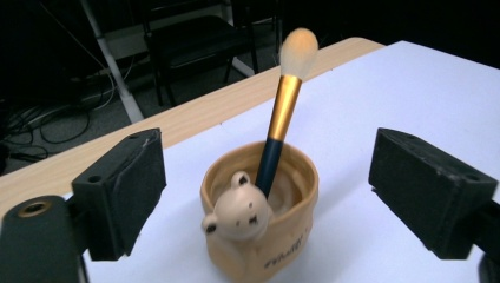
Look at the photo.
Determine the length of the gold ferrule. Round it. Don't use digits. five centimetres
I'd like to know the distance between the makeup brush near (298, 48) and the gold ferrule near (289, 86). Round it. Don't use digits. three centimetres
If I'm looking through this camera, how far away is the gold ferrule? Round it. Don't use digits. eighteen centimetres
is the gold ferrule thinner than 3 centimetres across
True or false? true
